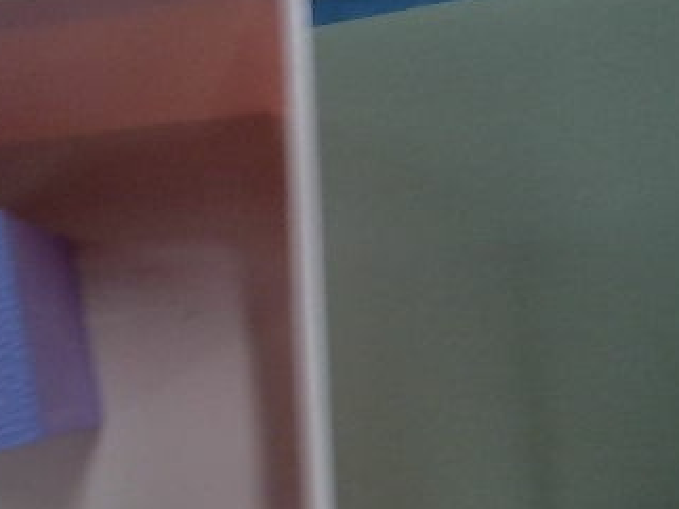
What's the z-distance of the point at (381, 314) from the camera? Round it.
12 in.
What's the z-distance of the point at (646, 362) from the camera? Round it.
12 in.
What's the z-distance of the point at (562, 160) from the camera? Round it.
12 in.
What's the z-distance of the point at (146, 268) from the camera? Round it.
12 in.
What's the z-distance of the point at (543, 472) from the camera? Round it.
12 in.
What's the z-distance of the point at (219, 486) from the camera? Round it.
12 in.
